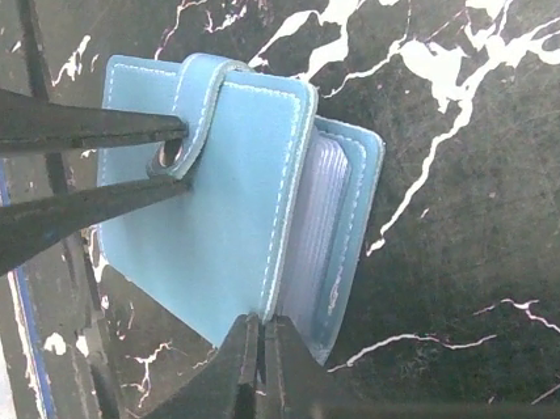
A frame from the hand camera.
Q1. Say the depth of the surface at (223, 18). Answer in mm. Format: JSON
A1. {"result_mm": 184}

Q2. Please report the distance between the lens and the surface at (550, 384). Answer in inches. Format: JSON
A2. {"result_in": 4.5}

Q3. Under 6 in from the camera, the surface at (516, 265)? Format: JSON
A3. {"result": true}

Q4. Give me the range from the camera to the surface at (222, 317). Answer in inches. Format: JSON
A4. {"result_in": 6.1}

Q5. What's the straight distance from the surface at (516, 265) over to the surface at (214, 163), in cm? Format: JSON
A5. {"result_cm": 8.0}

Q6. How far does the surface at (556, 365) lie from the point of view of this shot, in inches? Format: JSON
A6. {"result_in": 4.5}

